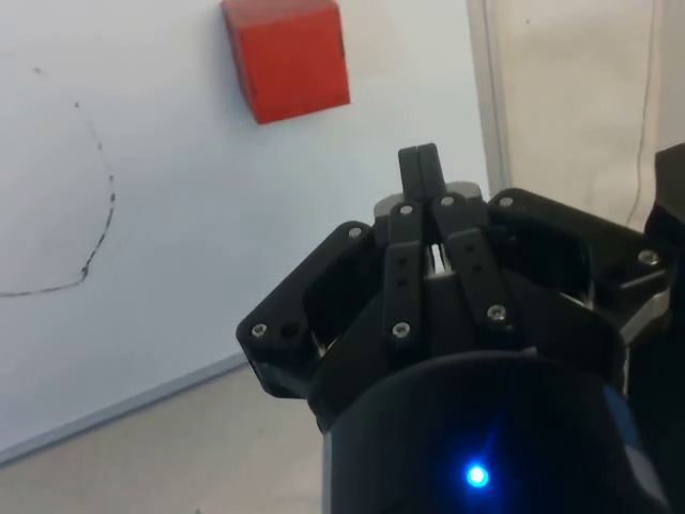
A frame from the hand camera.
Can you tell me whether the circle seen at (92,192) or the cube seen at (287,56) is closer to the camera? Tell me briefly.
Should be the cube.
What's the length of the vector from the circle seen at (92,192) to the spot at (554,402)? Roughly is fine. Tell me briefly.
33 centimetres
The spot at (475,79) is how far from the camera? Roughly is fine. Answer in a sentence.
It's roughly 41 centimetres from the lens.
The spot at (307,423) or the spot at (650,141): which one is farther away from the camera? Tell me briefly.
Farther: the spot at (307,423)
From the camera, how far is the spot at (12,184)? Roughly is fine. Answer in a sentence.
It's about 36 centimetres away.
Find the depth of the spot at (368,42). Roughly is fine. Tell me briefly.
Roughly 37 centimetres from the viewpoint.
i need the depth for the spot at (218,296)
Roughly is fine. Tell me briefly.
Maybe 44 centimetres.
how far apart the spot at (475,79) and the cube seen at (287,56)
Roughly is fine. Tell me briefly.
15 centimetres or so.
